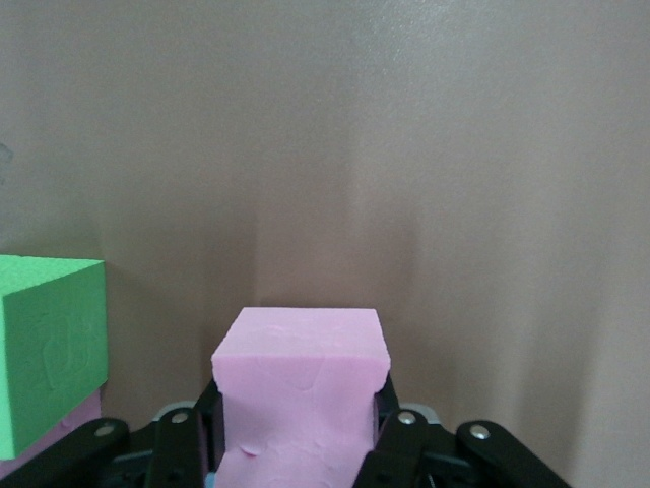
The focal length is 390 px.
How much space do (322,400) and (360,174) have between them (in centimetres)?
9.8

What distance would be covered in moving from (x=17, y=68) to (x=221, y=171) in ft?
0.327

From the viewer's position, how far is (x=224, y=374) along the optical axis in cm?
13.0

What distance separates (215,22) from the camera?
0.170 metres

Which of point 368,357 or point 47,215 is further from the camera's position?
point 47,215

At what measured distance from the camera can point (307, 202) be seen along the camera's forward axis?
0.594ft

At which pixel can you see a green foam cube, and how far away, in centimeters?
[46,351], 15.1 centimeters

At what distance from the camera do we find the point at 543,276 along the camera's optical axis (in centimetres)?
18.5

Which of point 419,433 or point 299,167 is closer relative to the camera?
point 419,433

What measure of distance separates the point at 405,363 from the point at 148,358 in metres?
0.127

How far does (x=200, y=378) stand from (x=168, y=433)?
0.298 feet

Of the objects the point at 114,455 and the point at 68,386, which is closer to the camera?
the point at 114,455

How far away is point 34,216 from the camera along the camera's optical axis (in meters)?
0.183

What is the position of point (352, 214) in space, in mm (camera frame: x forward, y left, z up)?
(182, -11, 16)

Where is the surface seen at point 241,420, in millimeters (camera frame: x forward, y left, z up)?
(134, 30, -59)

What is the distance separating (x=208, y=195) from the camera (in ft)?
0.594

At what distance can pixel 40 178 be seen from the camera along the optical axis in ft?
0.592

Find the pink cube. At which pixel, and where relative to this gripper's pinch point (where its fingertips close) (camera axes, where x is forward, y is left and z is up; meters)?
(302, 395), offset (-0.031, -0.002, 0.012)

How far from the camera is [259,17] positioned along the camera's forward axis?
169 millimetres
